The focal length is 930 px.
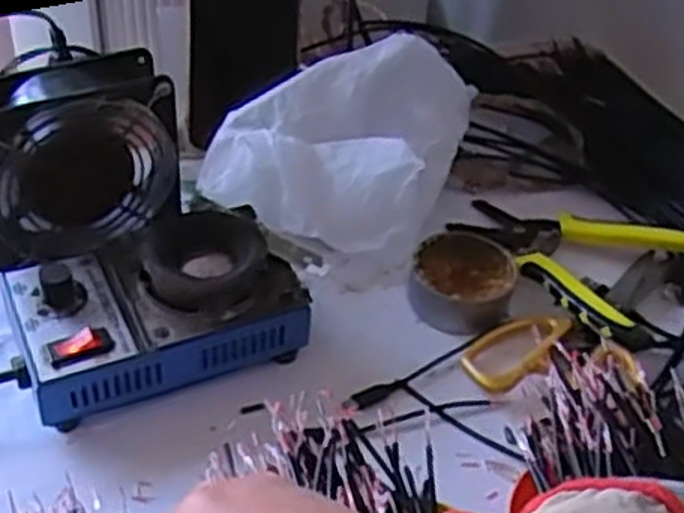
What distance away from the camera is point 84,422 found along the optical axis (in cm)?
48.8

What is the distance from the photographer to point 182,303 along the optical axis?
49.3cm

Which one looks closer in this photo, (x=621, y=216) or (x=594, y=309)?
(x=594, y=309)

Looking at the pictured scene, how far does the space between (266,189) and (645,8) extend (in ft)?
1.225

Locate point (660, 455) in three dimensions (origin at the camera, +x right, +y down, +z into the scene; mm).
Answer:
(148, 92, 431)

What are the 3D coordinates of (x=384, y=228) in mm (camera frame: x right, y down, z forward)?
(26, -17, 573)

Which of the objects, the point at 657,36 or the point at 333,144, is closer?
the point at 333,144

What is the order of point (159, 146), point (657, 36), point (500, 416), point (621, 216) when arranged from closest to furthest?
point (500, 416), point (159, 146), point (621, 216), point (657, 36)

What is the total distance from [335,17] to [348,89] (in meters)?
0.149

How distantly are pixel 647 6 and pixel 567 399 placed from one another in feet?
1.417

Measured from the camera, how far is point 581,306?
1.791 feet

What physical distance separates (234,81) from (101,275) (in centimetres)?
18.6

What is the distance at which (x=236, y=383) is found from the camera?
520mm

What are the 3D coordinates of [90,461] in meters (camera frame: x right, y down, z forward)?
(-0.127, 0.104, 0.469)

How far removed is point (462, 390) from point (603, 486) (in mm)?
231

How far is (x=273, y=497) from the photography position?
318 millimetres

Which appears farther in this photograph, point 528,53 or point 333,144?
point 528,53

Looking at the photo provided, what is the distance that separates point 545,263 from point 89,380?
0.917ft

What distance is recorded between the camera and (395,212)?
57.0 cm

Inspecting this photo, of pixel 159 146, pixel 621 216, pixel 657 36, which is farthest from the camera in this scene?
pixel 657 36

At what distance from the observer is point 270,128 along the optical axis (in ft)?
1.971

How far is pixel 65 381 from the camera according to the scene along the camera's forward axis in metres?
0.463

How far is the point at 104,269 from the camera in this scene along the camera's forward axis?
0.514 m
